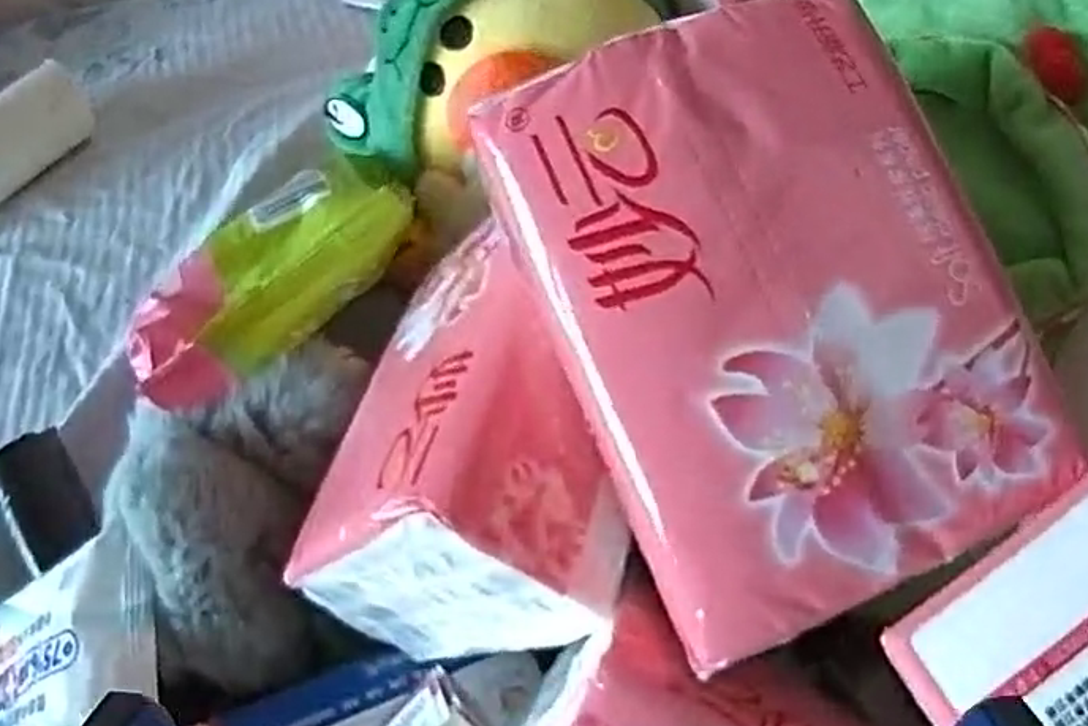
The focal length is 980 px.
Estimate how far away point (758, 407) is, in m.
0.166
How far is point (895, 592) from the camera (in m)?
0.187
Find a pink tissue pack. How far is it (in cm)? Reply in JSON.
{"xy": [808, 374], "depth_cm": 16.6}
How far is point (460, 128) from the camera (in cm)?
31.8
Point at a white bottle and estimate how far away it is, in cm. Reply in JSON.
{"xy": [0, 144], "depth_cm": 42.7}
